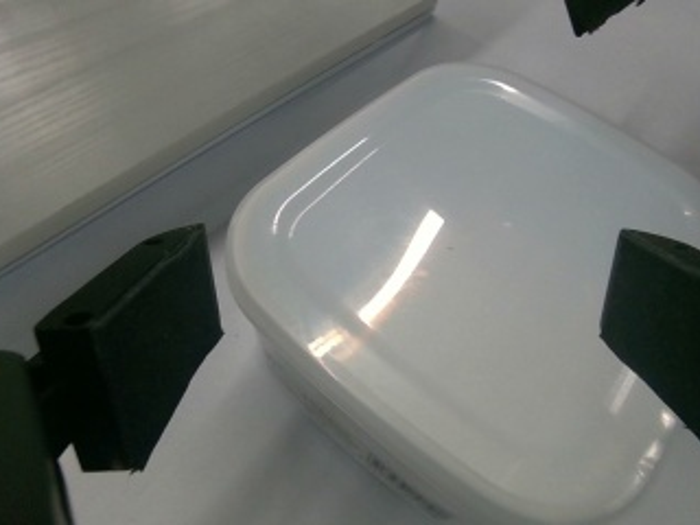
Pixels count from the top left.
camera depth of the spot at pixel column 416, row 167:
13.5 cm
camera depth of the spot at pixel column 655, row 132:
26.0 cm
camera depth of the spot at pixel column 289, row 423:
15.7 cm
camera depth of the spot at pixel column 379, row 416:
9.6 cm
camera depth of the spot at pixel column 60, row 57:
22.5 cm
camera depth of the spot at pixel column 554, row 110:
15.2 cm
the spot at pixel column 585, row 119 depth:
15.1 cm
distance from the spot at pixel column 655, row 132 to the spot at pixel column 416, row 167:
20.5 cm
